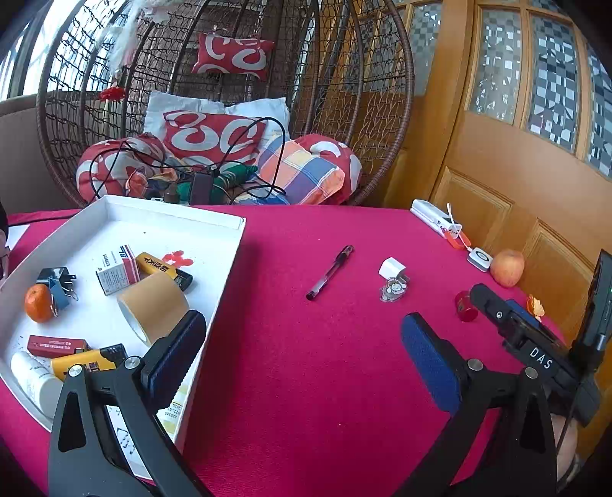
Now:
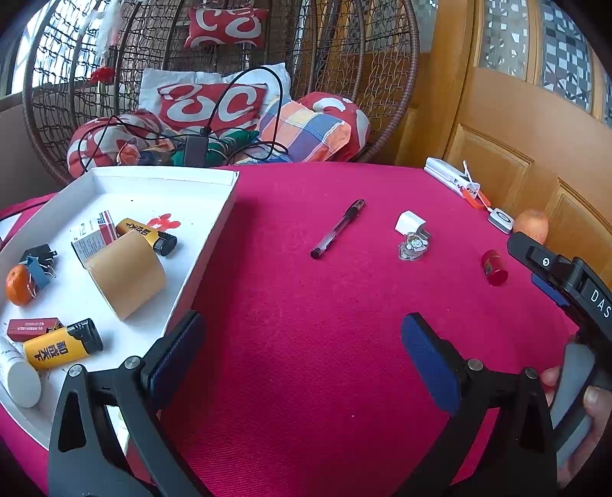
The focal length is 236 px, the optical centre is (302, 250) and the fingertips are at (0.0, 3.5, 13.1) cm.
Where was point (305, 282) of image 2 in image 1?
[301, 320]
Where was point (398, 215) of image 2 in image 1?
[382, 261]
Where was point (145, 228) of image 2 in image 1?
[163, 264]
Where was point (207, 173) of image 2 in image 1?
[216, 216]
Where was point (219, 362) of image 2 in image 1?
[234, 382]
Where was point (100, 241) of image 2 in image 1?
[123, 273]
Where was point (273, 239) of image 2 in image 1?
[275, 281]
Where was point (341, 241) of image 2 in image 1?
[331, 285]
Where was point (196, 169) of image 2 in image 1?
[206, 212]
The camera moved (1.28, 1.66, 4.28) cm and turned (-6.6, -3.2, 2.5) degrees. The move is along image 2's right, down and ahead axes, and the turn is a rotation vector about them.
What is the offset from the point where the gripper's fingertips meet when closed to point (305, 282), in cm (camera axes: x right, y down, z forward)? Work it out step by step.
Match in image 1: (301, 320)
Lens distortion: too large to triangulate
Estimated depth ≈ 19.4 cm
Right of the camera = (x - centre x) × depth / focal length = (305 - 302) × 19.4 / 236 = 0.2 cm
Down from the camera = (y - centre y) × depth / focal length = (282 - 250) × 19.4 / 236 = 2.6 cm
From the fingertips = (right, down, depth) - fingertips = (0.2, 2.6, 19.4) - (0.0, 3.5, 13.1) = (0.2, -0.9, 6.3) cm
Between the fingers? no
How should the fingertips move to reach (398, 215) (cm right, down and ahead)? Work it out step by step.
Match in image 1: (382, 261)
Lens distortion: too large to triangulate
Estimated depth ≈ 31.2 cm
Right of the camera ≈ 13.5 cm
Down from the camera ≈ -4.9 cm
From the fingertips = (right, down, depth) - fingertips = (13.5, -4.9, 31.2) - (0.0, 3.5, 13.1) = (13.5, -8.4, 18.1) cm
Between the fingers? no
